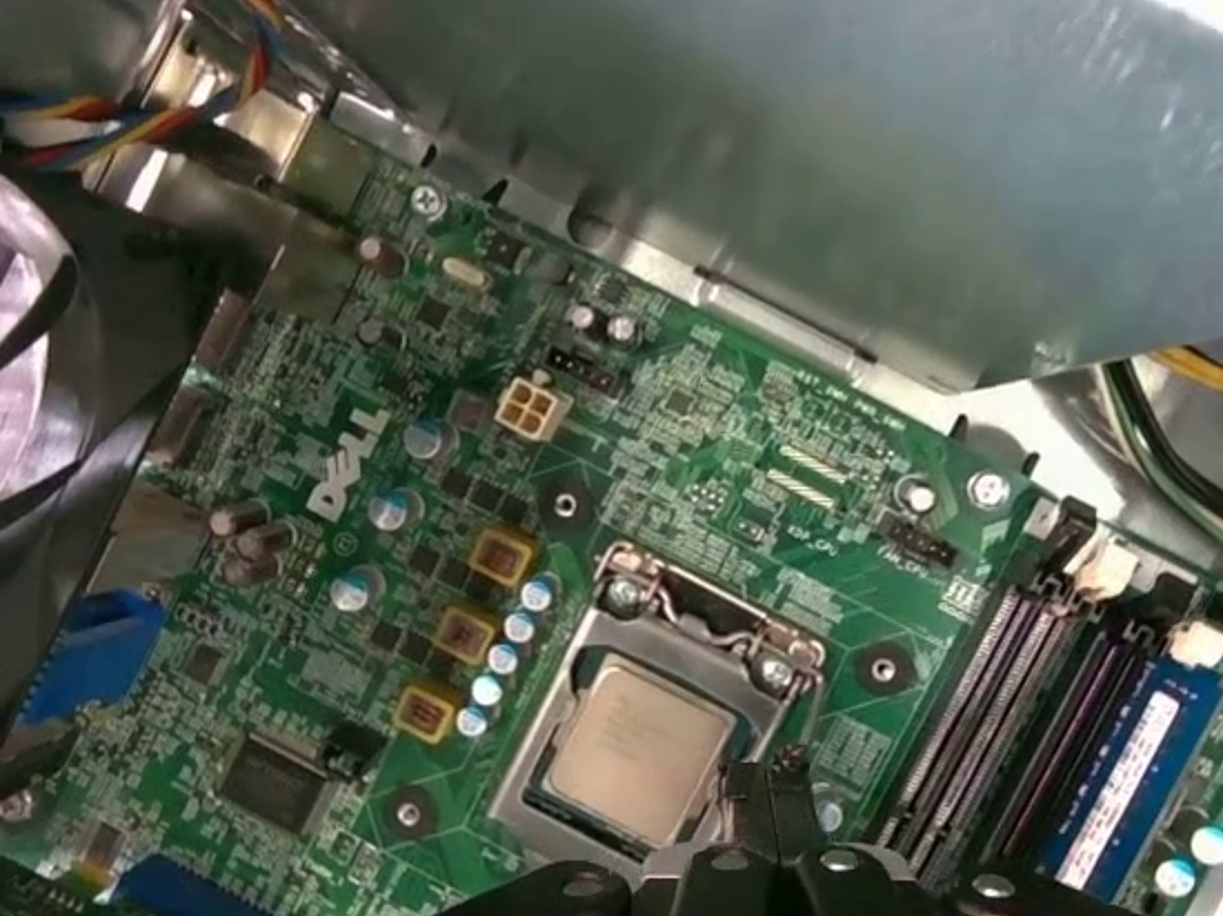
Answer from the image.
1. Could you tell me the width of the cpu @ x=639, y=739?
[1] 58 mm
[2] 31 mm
2
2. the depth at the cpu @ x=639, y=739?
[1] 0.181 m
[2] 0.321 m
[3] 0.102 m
1
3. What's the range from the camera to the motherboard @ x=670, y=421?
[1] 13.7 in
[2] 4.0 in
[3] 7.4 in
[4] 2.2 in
3
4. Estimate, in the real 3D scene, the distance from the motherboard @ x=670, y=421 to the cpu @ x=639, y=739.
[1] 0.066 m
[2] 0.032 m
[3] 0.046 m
1
